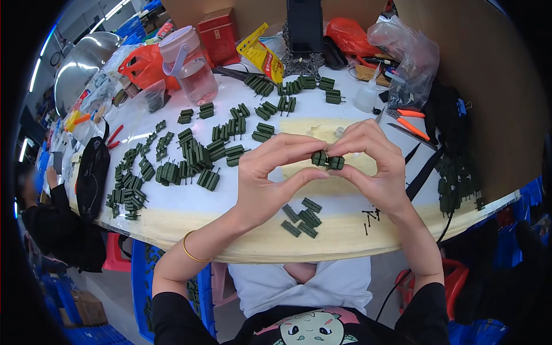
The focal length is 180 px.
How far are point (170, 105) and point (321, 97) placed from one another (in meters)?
0.403

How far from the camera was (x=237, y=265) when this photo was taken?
461 mm

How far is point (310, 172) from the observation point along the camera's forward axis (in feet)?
0.611

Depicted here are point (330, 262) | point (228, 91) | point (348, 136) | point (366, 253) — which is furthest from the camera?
point (330, 262)

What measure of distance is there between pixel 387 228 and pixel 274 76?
389mm

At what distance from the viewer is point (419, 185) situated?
28.0 cm

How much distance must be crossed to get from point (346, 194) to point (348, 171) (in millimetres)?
106

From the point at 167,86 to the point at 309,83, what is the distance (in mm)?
438

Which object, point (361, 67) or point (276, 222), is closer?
point (276, 222)

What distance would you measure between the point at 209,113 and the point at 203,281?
0.446 metres

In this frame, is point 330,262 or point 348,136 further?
point 330,262

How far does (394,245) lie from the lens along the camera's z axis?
248 millimetres

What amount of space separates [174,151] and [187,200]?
118 mm

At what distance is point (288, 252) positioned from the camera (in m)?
0.256

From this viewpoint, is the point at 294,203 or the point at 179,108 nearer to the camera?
the point at 294,203

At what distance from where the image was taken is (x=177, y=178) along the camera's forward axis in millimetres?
295

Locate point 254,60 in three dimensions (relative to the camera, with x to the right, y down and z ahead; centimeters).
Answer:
(-6.7, -24.2, 32.2)

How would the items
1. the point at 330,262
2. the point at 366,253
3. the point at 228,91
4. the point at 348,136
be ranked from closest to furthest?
1. the point at 348,136
2. the point at 366,253
3. the point at 228,91
4. the point at 330,262

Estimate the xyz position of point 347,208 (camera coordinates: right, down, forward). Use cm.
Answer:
(10.2, 5.9, 27.5)

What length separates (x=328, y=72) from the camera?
0.400 m

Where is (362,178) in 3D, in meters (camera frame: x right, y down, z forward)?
(0.085, 0.006, 0.184)

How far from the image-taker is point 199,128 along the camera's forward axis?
34.7 cm

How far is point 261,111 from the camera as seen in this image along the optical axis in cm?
33.8
